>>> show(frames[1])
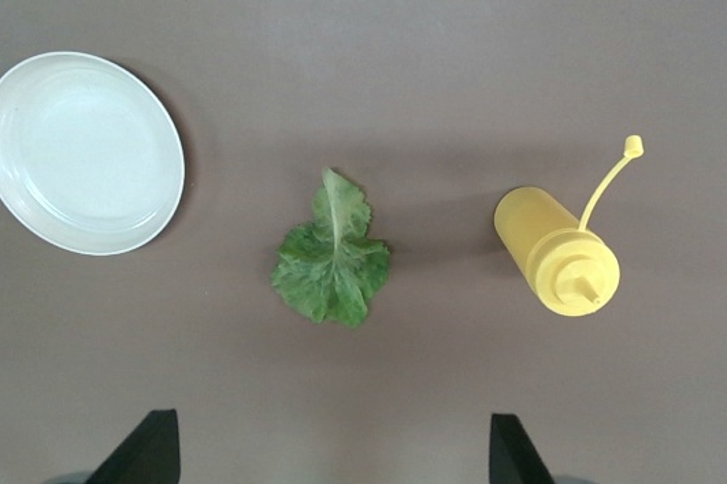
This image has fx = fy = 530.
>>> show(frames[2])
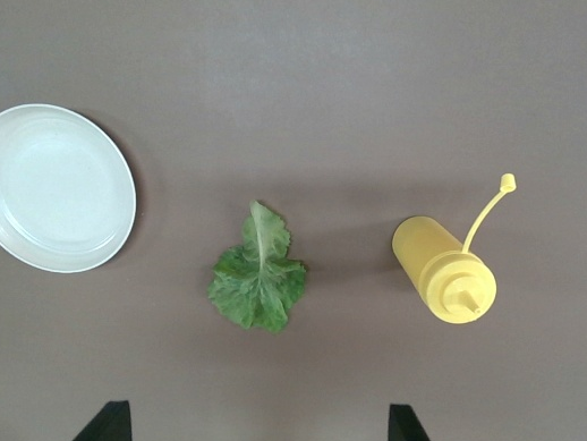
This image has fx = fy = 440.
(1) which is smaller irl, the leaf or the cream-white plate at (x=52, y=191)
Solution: leaf
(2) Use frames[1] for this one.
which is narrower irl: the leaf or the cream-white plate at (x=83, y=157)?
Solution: leaf
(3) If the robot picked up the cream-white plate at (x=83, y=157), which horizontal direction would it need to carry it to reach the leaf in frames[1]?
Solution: right
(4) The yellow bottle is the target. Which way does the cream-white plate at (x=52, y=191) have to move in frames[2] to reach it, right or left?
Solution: right
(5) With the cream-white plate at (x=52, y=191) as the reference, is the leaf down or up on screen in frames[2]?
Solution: down
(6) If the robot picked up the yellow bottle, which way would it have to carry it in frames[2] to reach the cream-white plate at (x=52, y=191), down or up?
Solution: up
